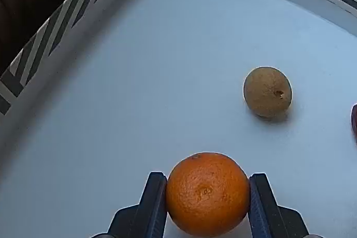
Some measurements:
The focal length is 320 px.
In this photo, of the orange tangerine at column 207, row 193 and the tan round fruit at column 267, row 93, the more distant one is the tan round fruit.
The tan round fruit at column 267, row 93 measures 24 mm across.
